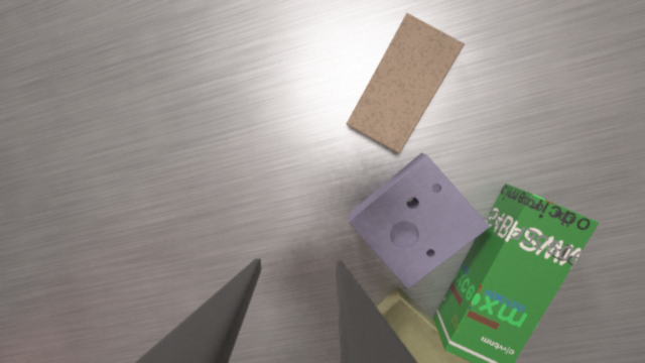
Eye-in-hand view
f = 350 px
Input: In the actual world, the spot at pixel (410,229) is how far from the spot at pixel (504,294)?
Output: Around 7 centimeters.
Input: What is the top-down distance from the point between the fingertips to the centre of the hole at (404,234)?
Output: Around 6 centimeters.
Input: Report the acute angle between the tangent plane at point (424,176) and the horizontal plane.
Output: Around 0°.
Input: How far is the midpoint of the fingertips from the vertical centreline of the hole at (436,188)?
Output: Around 8 centimeters.
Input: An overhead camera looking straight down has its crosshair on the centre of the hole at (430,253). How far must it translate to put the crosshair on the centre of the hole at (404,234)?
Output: Around 2 centimeters.
